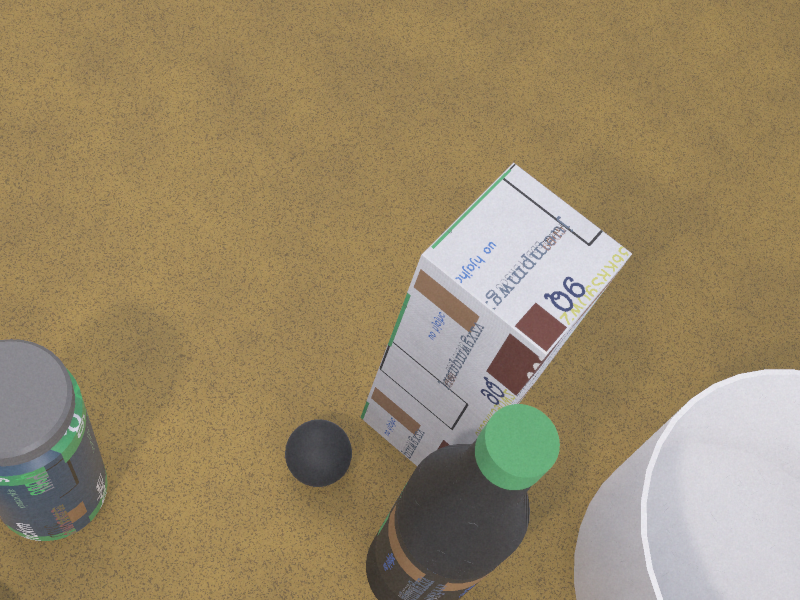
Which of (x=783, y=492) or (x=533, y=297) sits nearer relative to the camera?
(x=533, y=297)

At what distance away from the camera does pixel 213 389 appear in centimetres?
61.4

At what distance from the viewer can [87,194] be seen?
2.172 feet

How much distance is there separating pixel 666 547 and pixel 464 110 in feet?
1.141

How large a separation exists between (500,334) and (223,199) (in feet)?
0.994

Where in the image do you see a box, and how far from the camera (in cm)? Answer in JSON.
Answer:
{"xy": [487, 314], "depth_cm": 43.5}

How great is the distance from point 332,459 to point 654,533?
0.210m

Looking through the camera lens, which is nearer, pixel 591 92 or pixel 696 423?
pixel 696 423

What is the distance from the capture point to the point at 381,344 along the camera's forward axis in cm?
64.8

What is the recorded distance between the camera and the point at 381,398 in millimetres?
578

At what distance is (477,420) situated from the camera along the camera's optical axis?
513 mm

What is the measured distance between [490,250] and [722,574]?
0.300 metres

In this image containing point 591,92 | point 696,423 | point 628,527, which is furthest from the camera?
point 591,92

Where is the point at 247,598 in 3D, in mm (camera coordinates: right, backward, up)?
(-87, -561, -170)

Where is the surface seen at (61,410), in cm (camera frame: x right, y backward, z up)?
(-15.2, -44.1, -4.9)

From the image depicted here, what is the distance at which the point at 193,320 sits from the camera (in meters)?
0.633

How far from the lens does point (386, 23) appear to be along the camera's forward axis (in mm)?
775

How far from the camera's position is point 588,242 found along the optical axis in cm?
45.5
